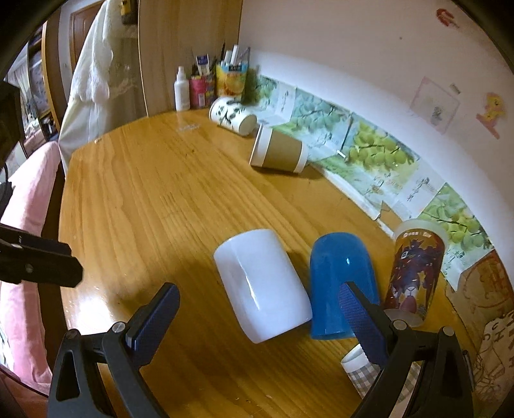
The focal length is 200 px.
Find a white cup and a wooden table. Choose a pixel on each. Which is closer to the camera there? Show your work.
White cup: at (262, 285), depth ≈ 15.1 cm
Wooden table: at (154, 199), depth ≈ 25.6 cm
Depths: 15.1 < 25.6
Answer: white cup
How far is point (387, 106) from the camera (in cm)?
23.8
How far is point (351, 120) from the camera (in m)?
0.312
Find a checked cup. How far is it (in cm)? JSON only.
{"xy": [369, 375], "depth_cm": 10.7}
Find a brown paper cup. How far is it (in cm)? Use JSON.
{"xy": [279, 151], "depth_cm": 27.4}
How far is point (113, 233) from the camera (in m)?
0.215
